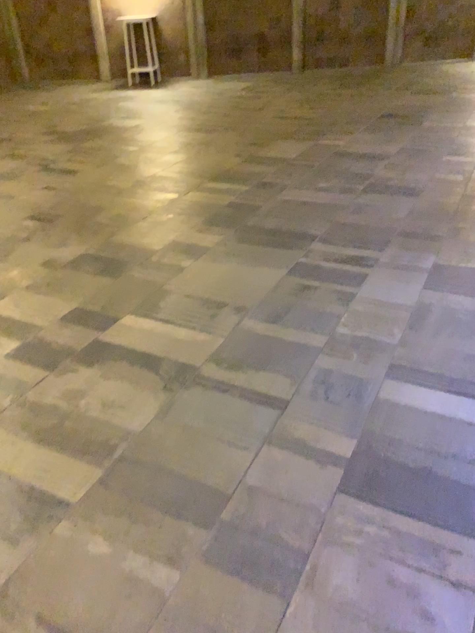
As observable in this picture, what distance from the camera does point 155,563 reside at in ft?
5.03

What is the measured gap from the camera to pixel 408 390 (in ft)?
7.11

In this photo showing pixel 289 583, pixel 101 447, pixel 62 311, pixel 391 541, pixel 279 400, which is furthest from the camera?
pixel 62 311

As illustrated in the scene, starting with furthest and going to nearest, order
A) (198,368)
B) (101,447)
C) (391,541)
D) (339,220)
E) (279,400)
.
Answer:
(339,220), (198,368), (279,400), (101,447), (391,541)

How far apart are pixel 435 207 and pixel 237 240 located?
159 centimetres

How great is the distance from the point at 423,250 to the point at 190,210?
1818 millimetres

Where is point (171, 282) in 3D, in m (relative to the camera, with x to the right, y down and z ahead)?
(-0.39, -0.16, 3.12)

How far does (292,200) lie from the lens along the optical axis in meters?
4.29

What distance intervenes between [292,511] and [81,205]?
11.5 feet

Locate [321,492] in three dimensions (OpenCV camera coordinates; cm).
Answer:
(28, 60, 174)

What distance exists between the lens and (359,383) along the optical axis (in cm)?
223

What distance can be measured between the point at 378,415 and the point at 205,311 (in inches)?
43.7

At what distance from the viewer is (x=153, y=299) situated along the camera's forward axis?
2.94 m

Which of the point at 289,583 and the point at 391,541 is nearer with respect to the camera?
the point at 289,583

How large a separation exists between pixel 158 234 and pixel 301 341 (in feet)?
5.54

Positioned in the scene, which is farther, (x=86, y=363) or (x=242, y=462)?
(x=86, y=363)

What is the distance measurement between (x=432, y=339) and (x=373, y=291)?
1.69ft

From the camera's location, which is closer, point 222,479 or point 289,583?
point 289,583

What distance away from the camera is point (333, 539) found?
1.58m

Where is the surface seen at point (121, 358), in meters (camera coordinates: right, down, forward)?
(-0.54, 0.23, 2.45)

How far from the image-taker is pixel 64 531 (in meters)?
1.64

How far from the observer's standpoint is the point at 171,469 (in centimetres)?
185

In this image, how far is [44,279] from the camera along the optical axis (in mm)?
3229
